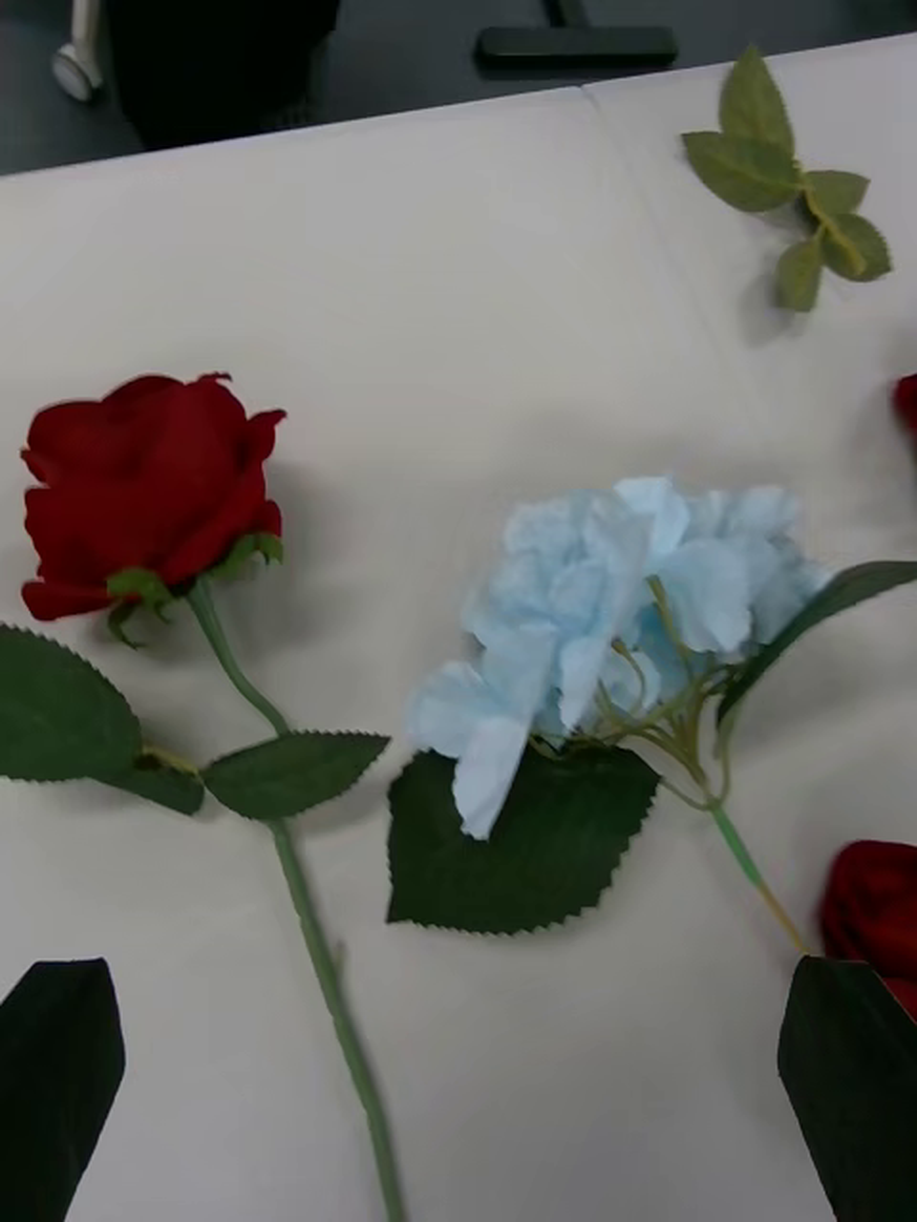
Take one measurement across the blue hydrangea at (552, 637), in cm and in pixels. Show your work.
Physical size: about 15.0 cm
Opposite edges: (411, 735), (771, 487)
Size in pixels = sqrt((771 - 411)^2 + (735 - 487)^2) = 437 px
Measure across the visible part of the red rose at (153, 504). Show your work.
Physical size: about 5.9 cm
Opposite edges: (118, 388), (177, 583)
Size in pixels = sqrt((177 - 118)^2 + (583 - 388)^2) = 204 px
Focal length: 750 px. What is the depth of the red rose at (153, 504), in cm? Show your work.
Depth = focal length * physical size / size in pixels = 750 * 5.9 / 204 = 21.7 cm
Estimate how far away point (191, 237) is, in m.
0.30
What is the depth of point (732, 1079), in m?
0.28
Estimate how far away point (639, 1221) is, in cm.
26.1
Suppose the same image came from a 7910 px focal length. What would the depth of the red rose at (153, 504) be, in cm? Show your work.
Depth = focal length * physical size / size in pixels = 7910 * 5.9 / 204 = 228.8 cm
